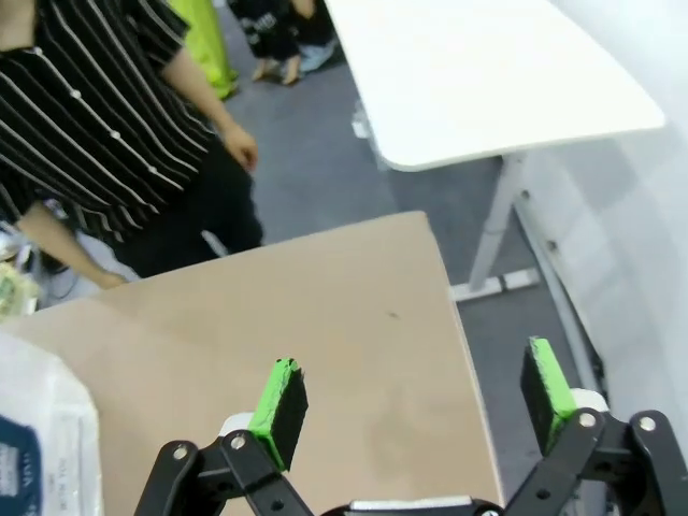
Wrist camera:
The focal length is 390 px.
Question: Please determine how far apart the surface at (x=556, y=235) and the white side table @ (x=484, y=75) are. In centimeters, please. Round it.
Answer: 96

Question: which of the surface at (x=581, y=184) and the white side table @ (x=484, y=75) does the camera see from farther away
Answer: surface at (x=581, y=184)

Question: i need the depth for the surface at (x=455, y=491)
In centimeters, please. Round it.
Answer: 37

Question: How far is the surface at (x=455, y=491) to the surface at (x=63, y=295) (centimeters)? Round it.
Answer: 218

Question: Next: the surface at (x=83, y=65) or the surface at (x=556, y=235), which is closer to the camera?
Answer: surface at (x=83, y=65)

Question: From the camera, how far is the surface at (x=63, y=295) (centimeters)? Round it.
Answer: 179

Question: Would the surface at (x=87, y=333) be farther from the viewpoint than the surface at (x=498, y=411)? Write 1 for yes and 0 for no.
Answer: 0

